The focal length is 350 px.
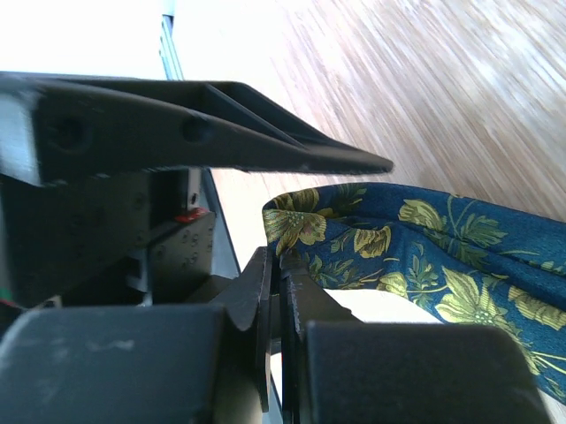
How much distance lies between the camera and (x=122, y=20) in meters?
0.602

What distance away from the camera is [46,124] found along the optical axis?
0.236 feet

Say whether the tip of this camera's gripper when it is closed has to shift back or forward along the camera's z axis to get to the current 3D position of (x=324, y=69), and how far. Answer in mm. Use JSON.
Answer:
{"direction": "forward", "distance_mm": 71}

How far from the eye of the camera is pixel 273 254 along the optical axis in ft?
0.443

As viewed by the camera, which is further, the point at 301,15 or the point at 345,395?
the point at 301,15

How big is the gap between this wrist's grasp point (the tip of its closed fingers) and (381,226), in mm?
49

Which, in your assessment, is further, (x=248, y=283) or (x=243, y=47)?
(x=243, y=47)

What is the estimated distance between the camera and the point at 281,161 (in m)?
0.115

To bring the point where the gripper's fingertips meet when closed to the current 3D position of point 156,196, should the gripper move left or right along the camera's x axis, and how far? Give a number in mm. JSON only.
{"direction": "left", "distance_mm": 55}

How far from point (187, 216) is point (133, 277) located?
3.7 cm

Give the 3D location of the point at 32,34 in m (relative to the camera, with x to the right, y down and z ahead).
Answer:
(-0.414, -0.293, 0.564)

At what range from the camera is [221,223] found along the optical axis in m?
0.442

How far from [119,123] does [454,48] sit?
0.433 feet

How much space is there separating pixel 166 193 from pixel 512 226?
14.3 cm

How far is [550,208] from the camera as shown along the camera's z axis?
11.7 centimetres

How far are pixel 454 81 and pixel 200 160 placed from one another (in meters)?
0.110

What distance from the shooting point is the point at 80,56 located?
2.052 ft

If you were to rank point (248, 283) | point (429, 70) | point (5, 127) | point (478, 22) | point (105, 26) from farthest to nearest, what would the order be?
point (105, 26)
point (429, 70)
point (478, 22)
point (248, 283)
point (5, 127)

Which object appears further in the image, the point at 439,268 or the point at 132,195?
the point at 439,268

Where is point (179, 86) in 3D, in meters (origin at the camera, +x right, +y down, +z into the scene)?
(-0.038, -0.045, 0.125)

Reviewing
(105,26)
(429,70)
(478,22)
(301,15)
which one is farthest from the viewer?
(105,26)

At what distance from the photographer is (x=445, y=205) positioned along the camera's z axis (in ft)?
0.472

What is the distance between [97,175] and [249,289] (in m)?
0.049

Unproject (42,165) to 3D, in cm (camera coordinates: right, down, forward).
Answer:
(-5.2, -1.0, 7.3)

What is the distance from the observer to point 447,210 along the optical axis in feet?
0.470

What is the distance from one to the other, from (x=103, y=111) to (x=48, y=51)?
2.241 ft

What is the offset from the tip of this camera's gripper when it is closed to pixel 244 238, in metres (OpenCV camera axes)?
(-0.041, 0.012, 0.230)
